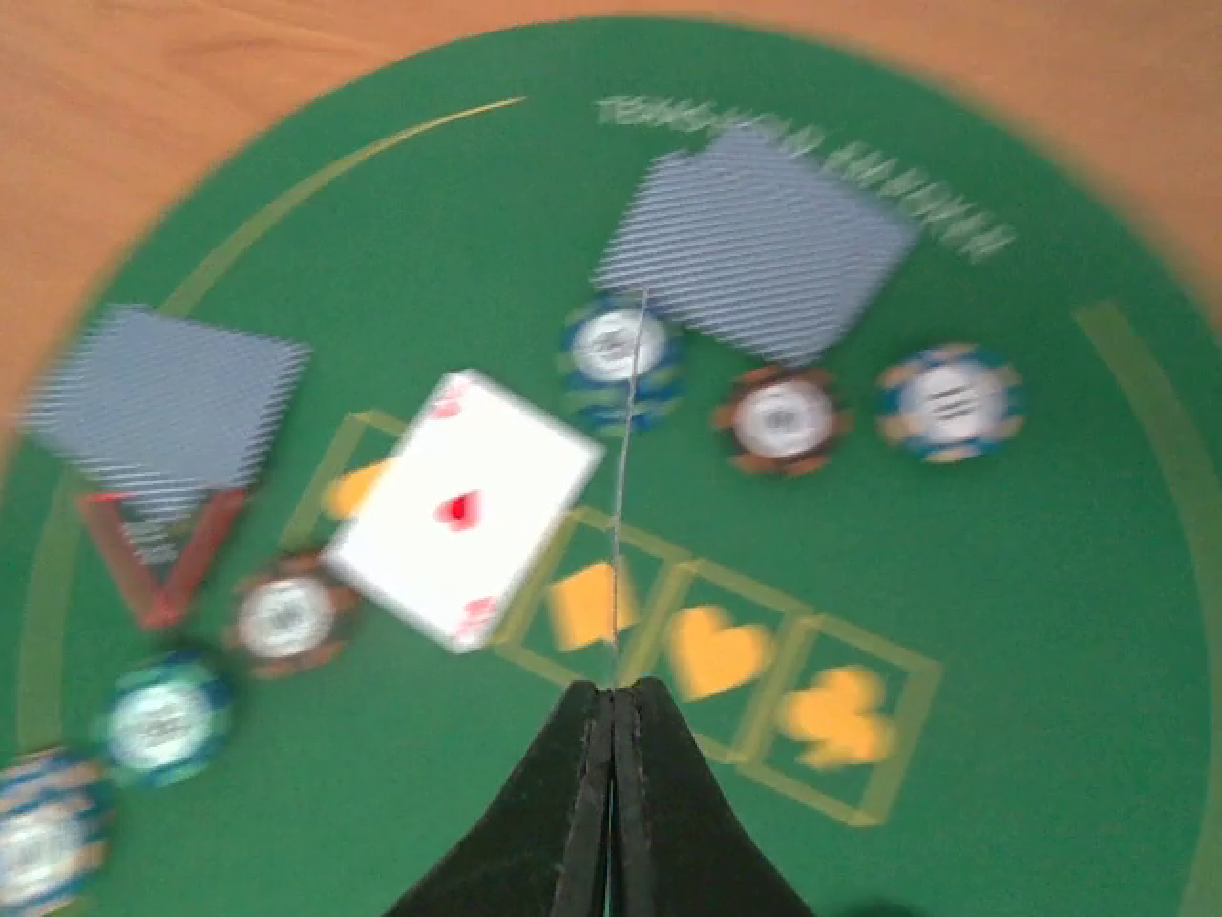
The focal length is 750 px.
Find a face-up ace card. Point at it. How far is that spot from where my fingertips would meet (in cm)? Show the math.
Where the fingertips would meet: pixel (620, 722), depth: about 9.5 cm
Face-up ace card: pixel (478, 486), depth: about 27.3 cm
Ahead = object depth - fingertip depth = 27.3 - 9.5 = 17.8 cm
Right of the fingertips: about -5.0 cm
Down from the fingertips: about -2.3 cm
Straight-line distance = sqrt(ahead^2 + right^2 + down^2) = sqrt(17.8^2 + (-5.0)^2 + (-2.3)^2) = 18.6 cm
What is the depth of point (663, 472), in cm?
27.0
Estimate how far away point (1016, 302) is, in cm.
27.2
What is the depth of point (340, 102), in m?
0.316
